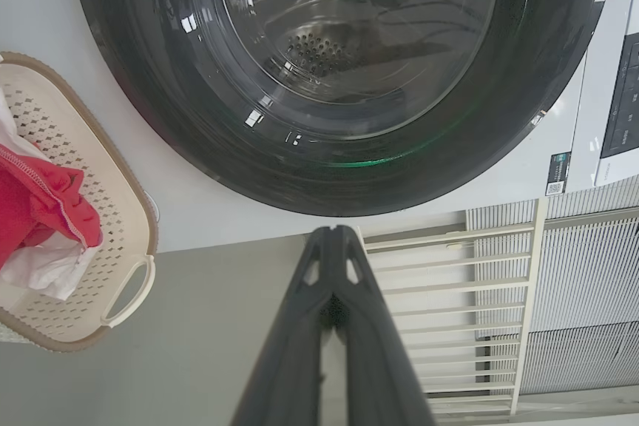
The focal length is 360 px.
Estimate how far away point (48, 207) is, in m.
0.33
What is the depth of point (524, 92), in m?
0.36
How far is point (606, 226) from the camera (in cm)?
165.5
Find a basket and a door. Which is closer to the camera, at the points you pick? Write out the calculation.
Basket: pixel (132, 215), depth ≈ 49.3 cm
Door: pixel (524, 104), depth ≈ 36.4 cm
Compare the depths: 36.4 < 49.3
Closer: door
